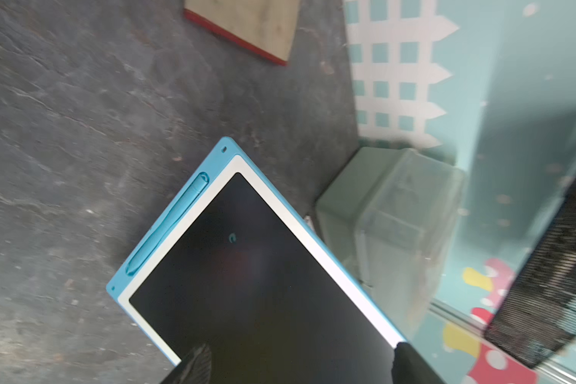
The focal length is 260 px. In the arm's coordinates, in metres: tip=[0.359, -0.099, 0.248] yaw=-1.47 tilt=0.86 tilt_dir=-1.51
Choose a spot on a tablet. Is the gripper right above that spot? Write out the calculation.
Tablet: at (229, 277)
Going straight down, the gripper lands at: (100, 188)
Gap right in the image ≈ 0.043 m
Gap up in the image ≈ -0.057 m
Image right, in the arm's axes = (cos(yaw), sin(yaw)) = (cos(-1.47), sin(-1.47)) = (0.101, -0.995)
Image up, in the arm's axes = (-sin(yaw), cos(yaw)) = (0.995, 0.101)
Move = gap right × image right + gap up × image up = 0.043 × (0.101, -0.995) + (-0.057) × (0.995, 0.101) = (-0.052, -0.049) m
Goal = tip + move = (0.359, -0.099) + (-0.052, -0.049) = (0.307, -0.148) m
Length of the move = √((-0.052)² + (-0.049)²) = 0.071 m
Lined up (within 0.02 m)? 0.071 ≥ 0.02, so no
